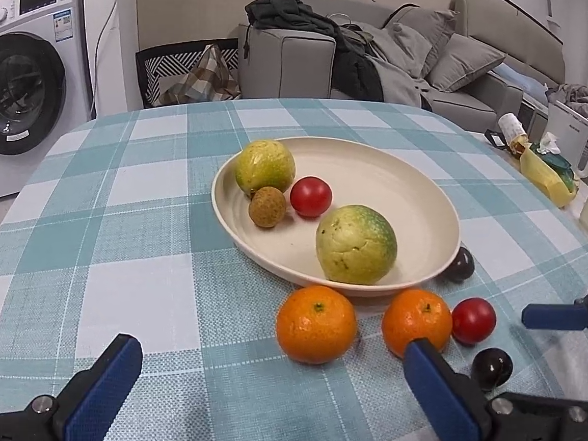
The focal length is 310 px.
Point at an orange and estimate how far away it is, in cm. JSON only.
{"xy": [315, 326], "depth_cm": 14.0}
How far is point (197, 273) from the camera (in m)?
0.202
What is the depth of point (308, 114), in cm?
44.1
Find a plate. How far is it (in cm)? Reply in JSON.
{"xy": [361, 174], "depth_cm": 29.6}
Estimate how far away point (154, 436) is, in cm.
12.2
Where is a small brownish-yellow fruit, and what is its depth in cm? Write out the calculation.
Position in the image: (267, 206)
Edges: (256, 224), (278, 189)
Size in pixels = √((278 − 256)² + (224 − 189)²) = 41 px
Physical size ≈ 2.9 cm
Distance = focal length × physical size ÷ size in pixels = 310 × 2.9 ÷ 41 = 21.9 cm
